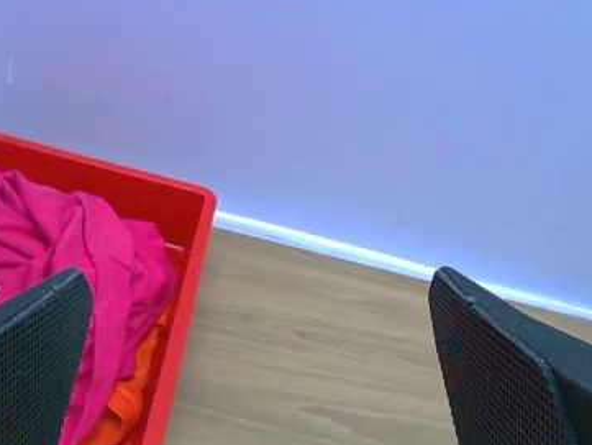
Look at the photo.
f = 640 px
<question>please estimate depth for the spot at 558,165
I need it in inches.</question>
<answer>The spot at 558,165 sits about 29.2in away.</answer>
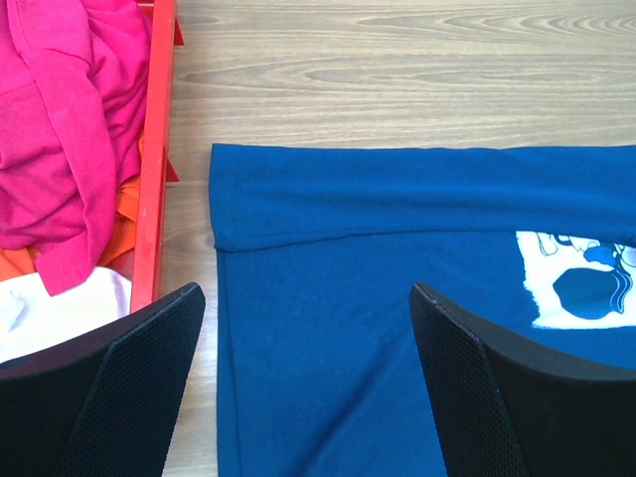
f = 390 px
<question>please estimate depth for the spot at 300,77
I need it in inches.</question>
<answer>The spot at 300,77 sits about 15.3in away.</answer>
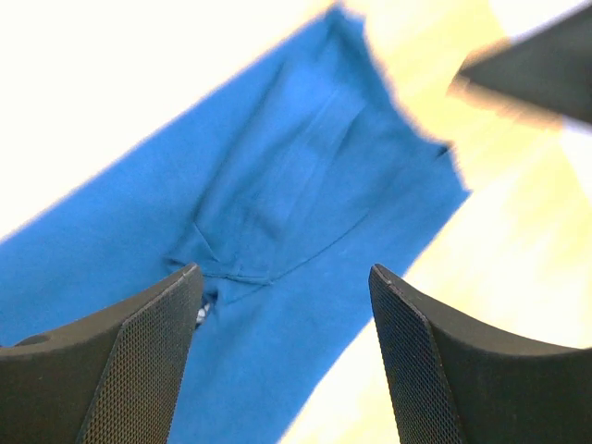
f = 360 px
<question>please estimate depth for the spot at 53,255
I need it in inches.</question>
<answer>The spot at 53,255 sits about 7.5in away.</answer>
